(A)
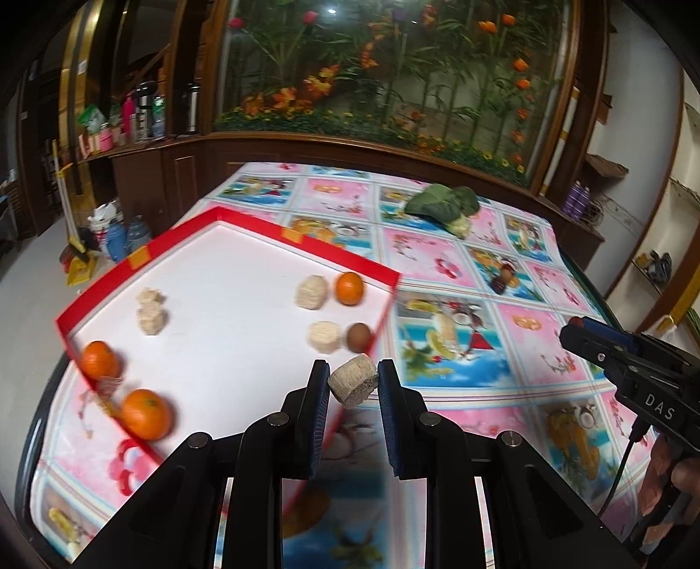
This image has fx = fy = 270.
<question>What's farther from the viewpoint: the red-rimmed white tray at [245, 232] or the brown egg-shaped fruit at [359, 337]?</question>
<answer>the red-rimmed white tray</answer>
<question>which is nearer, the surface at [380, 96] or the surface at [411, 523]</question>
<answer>the surface at [411, 523]</answer>
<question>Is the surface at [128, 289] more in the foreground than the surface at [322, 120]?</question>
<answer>yes</answer>
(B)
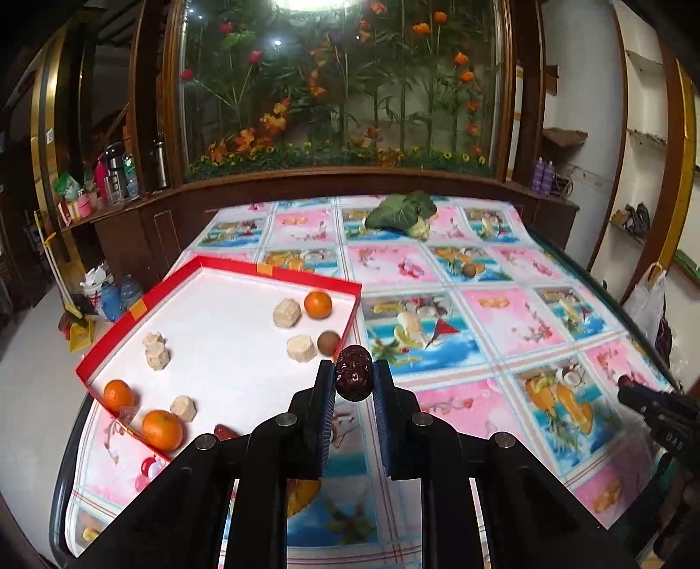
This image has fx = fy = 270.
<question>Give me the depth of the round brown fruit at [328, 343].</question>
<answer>0.285 m</answer>
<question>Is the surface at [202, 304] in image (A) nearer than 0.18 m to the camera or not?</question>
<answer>no</answer>
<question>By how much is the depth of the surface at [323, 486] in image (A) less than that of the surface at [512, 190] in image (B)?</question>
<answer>1.173 m</answer>
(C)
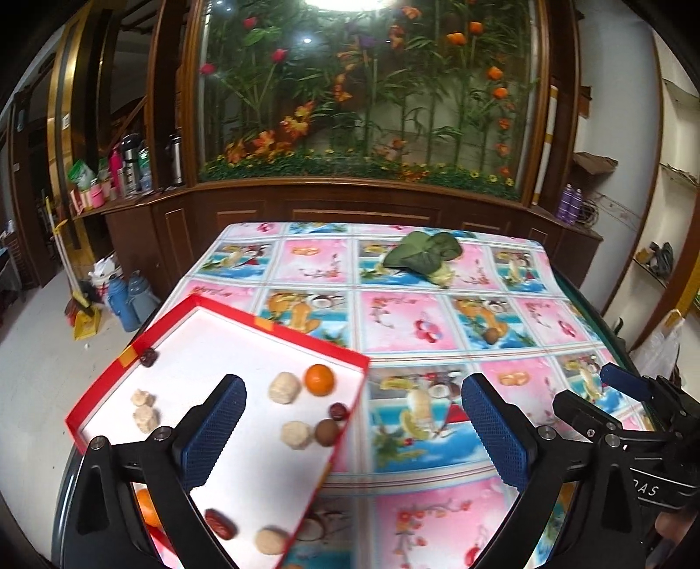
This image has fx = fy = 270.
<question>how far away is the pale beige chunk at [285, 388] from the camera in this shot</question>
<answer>0.277 m</answer>
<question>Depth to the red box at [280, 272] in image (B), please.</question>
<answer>0.384 m</answer>
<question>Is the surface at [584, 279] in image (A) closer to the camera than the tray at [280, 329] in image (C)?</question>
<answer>no</answer>
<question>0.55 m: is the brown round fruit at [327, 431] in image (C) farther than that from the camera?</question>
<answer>no</answer>
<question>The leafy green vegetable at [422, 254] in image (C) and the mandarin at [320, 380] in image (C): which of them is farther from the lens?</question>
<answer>the leafy green vegetable</answer>
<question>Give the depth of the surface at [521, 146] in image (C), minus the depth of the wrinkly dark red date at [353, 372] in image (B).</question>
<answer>1.073 m</answer>
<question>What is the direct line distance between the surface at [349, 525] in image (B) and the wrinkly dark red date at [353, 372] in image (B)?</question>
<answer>0.135 m</answer>
